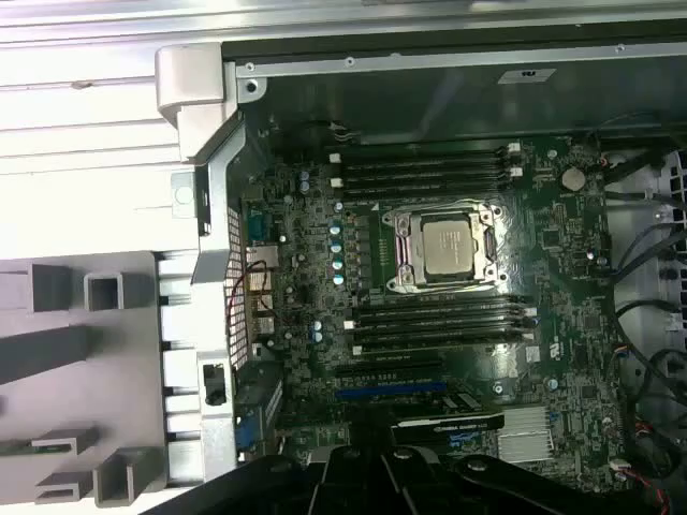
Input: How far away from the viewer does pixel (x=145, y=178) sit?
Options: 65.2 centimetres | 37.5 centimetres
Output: 37.5 centimetres
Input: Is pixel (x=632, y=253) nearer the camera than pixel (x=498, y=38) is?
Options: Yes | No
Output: No
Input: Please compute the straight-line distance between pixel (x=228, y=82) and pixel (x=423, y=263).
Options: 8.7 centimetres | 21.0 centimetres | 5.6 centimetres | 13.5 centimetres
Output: 21.0 centimetres
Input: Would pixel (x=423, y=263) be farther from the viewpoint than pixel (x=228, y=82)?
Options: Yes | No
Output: Yes
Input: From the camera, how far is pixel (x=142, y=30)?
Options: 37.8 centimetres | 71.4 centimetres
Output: 37.8 centimetres
